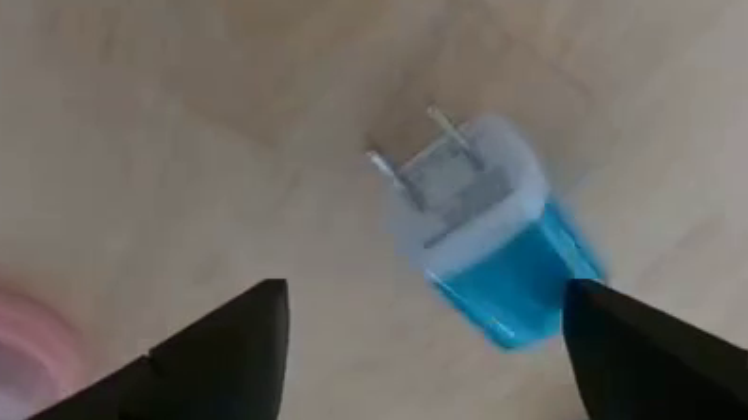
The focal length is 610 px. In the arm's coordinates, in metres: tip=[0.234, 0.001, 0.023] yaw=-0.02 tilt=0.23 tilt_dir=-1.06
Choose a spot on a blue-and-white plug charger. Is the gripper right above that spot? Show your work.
Blue-and-white plug charger: pixel (487, 234)
Going straight down, the gripper lands at: (403, 220)
Gap right in the picture: about 0.009 m
Gap up in the picture: about 0.015 m, after correcting for the viewing angle (in raw pixels, the point is below the landing spot)
Picture right, in the arm's axes = (cos(yaw), sin(yaw)) = (cos(-0.02), sin(-0.02)) = (1.000, -0.020)
Picture up, in the arm's axes = (-sin(yaw), cos(yaw)) = (0.020, 1.000)
Move = gap right * picture right + gap up * picture up = 0.009 * (1.000, -0.020) + 0.015 * (0.020, 1.000) = (0.009, 0.015) m
New position = tip + move = (0.234, 0.001) + (0.009, 0.015) = (0.243, 0.016) m
Length of the move = sqrt(0.009^2 + 0.015^2) = 0.017 m
Lined up (within 0.02 m)? 0.017 < 0.02, so yes
